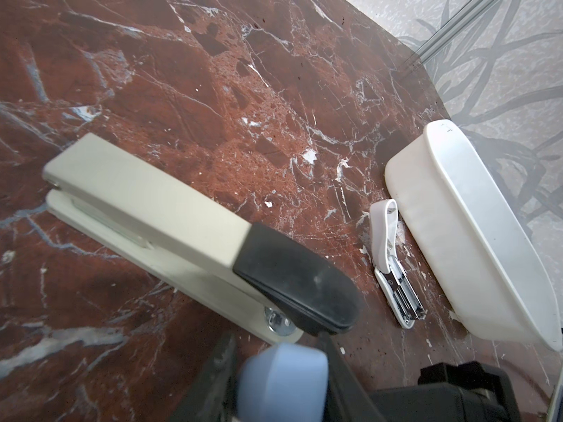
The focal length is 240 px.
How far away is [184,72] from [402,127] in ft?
1.16

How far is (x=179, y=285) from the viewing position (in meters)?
0.12

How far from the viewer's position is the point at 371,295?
0.698ft

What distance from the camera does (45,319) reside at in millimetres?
97

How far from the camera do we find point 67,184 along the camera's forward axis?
0.09 meters

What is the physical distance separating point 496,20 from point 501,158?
1.050 ft

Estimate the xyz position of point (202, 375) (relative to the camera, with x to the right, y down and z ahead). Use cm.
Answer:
(-2.4, 4.6, 7.0)

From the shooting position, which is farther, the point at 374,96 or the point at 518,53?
the point at 518,53

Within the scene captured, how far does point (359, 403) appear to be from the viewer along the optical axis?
0.06m

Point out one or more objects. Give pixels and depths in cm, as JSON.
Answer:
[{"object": "raised blue lid", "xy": [281, 383], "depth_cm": 6.9}]

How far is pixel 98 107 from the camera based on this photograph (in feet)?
0.46

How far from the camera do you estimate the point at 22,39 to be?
5.06 inches

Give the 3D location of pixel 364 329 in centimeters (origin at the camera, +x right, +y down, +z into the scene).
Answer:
(6.7, 9.0, 19.4)

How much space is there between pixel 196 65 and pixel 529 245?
0.45 m

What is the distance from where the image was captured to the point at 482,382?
0.13 m

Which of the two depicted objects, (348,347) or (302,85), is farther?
(302,85)

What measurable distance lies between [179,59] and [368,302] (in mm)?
244

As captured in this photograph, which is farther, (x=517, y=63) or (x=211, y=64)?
(x=517, y=63)
